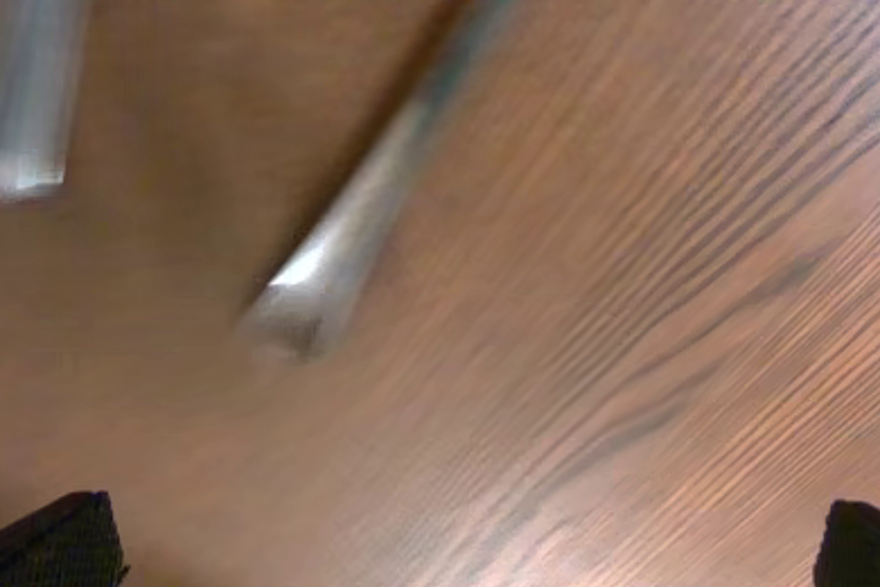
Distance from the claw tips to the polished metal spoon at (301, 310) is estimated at 10 cm.
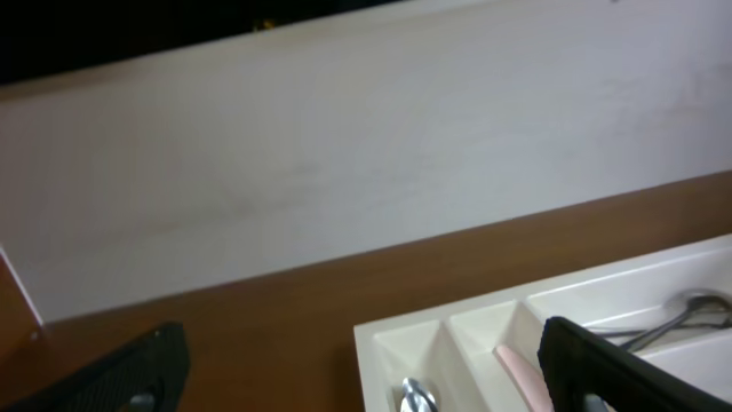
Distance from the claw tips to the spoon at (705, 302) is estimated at 44 cm.
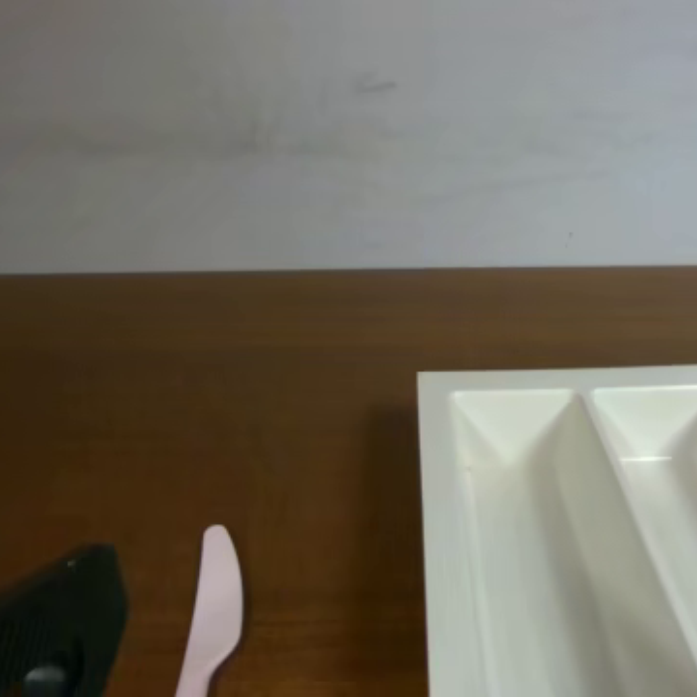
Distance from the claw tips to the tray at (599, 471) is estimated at 24 cm.
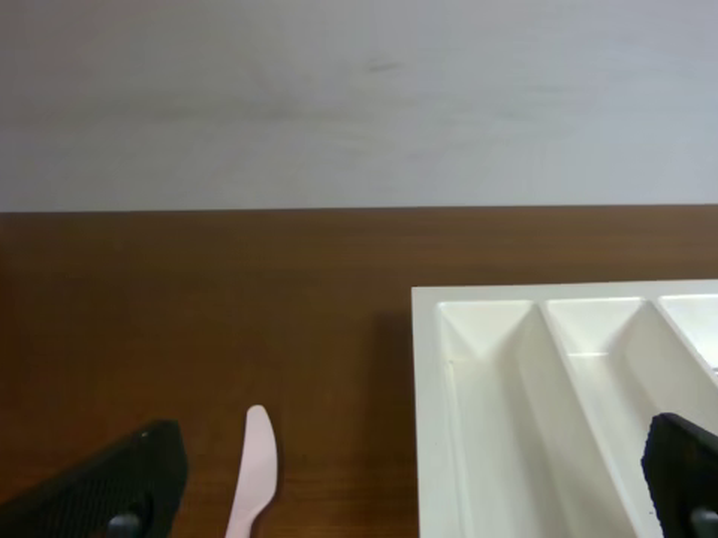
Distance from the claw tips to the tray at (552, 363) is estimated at 24 cm.
